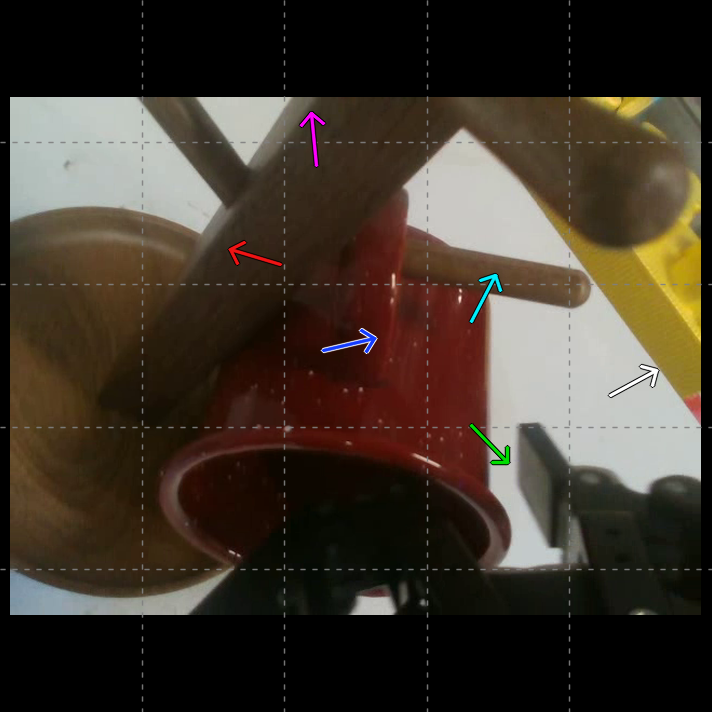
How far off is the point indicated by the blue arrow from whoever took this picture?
15.0 centimeters
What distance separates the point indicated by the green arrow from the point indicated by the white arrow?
17.3 centimeters
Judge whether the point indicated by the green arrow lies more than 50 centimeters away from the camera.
no
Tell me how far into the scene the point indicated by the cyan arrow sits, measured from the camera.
14.8 centimeters
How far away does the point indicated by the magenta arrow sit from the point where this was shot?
11.2 centimeters
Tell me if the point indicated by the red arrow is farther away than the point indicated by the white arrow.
no
